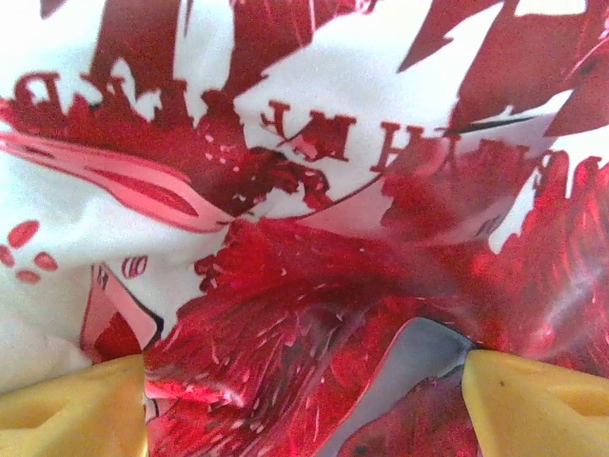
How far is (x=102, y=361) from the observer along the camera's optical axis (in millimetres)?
87

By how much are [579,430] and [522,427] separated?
0.57 inches

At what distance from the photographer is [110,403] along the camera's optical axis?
7.2cm

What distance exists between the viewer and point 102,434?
69mm

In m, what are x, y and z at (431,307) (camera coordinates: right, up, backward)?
(0.032, -0.021, -0.097)

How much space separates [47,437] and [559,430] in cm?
8.2

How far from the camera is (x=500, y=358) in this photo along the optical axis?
0.083 m

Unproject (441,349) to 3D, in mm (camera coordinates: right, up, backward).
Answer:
(36, -32, -98)

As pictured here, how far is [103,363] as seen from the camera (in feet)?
0.276

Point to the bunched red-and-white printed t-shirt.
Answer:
(315,106)

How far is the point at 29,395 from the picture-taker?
70 mm

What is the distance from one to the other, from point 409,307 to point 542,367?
0.102 feet

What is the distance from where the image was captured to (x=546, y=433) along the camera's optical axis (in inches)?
2.50

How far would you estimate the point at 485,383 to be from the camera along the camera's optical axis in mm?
83

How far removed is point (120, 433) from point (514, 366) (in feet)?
0.276
